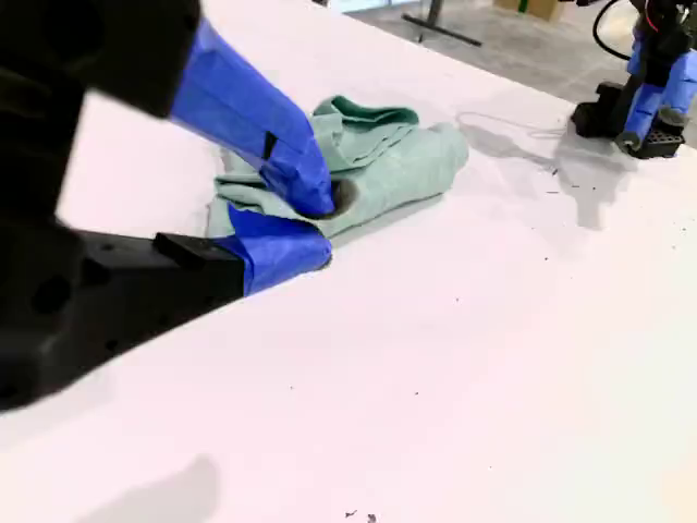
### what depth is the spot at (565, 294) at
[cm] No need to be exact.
24 cm, roughly.

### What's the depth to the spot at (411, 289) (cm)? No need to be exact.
Close to 24 cm.

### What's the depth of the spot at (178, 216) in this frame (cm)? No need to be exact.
Approximately 25 cm.

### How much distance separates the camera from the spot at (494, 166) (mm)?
Approximately 328 mm.

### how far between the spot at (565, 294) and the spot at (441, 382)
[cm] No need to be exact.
That's roughly 9 cm.

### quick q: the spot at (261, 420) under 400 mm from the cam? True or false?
True.

